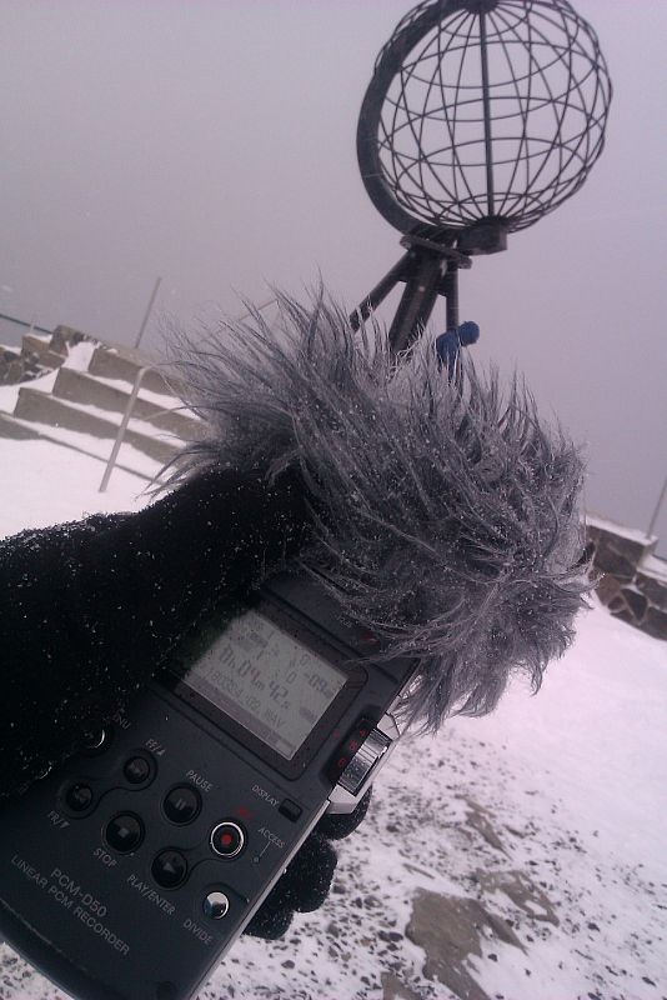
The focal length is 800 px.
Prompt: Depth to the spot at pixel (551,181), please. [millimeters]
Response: Looks like 314mm.

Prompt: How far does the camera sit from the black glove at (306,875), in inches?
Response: Approximately 9.2in.

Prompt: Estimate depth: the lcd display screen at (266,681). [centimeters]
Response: Roughly 22.0cm.

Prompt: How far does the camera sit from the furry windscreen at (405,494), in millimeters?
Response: It's about 211mm away.

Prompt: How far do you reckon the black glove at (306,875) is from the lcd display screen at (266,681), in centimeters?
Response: I'd say 6.3cm.

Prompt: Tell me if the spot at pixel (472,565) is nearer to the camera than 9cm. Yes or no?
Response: No

